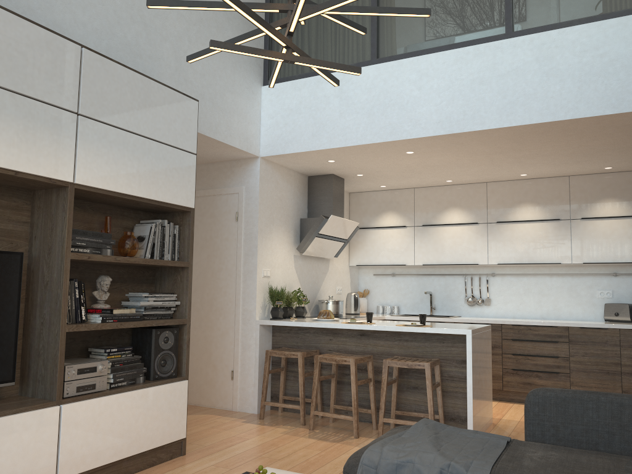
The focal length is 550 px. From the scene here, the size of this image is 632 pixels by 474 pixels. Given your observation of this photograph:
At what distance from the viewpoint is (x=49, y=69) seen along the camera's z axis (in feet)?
9.46

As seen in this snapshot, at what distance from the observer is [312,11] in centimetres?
201

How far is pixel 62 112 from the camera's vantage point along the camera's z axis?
9.66 ft

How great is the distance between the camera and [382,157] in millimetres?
5212

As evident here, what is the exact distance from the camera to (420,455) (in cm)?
233

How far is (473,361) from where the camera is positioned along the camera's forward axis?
419cm

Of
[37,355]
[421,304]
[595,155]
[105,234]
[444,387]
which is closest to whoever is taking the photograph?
[37,355]

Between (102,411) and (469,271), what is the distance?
15.3 ft

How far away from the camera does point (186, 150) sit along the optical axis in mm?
3832

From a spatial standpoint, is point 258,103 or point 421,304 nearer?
point 258,103

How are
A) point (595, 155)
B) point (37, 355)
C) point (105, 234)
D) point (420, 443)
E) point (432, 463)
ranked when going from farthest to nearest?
point (595, 155) > point (105, 234) > point (37, 355) > point (420, 443) > point (432, 463)

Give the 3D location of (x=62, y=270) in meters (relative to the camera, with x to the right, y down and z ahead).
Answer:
(-1.37, 0.18, 2.95)

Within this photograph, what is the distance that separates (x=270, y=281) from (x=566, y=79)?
308 cm

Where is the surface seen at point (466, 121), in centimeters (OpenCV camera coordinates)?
(119, -91, 435)

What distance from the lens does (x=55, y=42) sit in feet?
9.60

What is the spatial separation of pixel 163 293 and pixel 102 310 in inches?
19.7

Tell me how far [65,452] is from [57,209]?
4.27 feet

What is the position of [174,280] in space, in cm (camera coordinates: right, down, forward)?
(-100, 31, 388)

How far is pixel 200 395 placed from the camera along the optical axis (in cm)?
532

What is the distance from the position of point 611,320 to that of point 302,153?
12.0 ft

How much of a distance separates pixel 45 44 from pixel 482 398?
3956 millimetres

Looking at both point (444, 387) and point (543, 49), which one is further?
point (444, 387)
